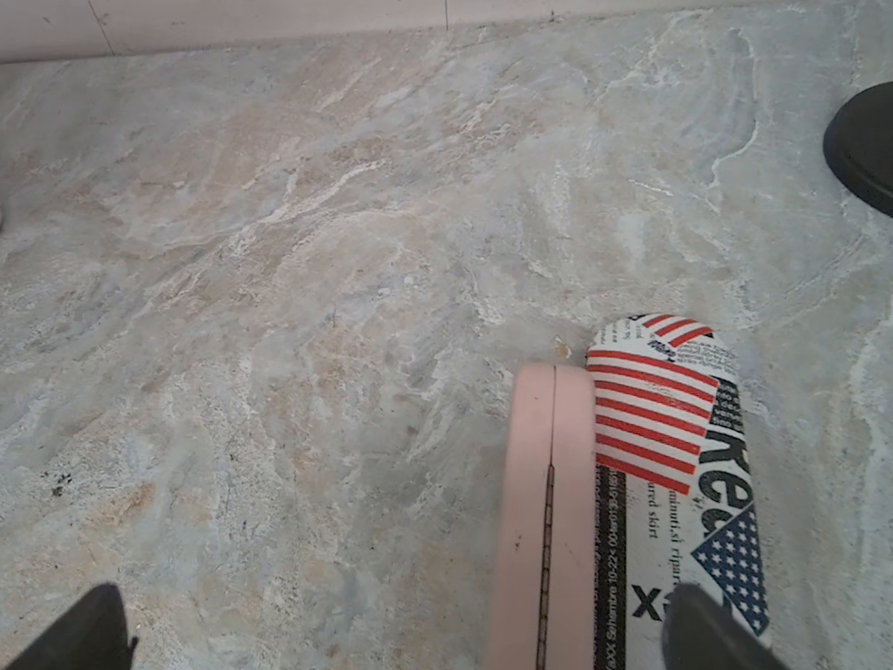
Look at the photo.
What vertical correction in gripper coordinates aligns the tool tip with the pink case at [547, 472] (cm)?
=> down 6.0 cm
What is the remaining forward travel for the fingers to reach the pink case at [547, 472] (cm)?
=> 9.1 cm
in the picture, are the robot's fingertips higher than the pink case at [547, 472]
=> no
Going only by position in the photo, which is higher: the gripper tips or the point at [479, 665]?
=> the gripper tips
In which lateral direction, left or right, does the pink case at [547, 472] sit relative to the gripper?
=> right
